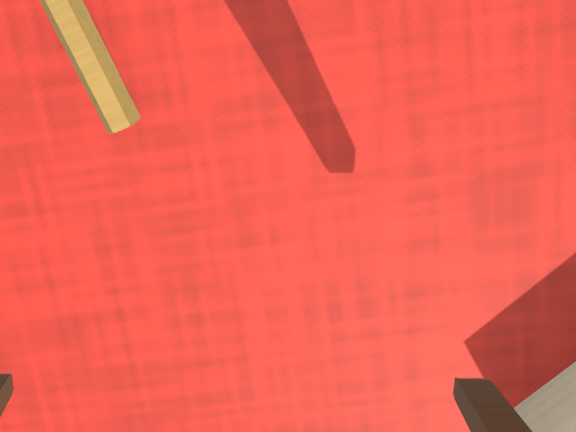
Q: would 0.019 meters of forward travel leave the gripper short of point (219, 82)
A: Yes
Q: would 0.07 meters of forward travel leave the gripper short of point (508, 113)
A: No
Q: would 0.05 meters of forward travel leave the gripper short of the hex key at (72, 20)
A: No
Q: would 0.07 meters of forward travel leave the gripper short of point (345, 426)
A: No
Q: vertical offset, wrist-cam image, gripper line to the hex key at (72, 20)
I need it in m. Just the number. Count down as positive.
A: -0.060
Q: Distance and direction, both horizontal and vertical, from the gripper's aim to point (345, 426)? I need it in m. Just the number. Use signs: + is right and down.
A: 0.026, 0.032
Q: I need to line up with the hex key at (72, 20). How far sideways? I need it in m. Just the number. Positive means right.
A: -0.030
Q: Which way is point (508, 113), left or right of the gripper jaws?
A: right
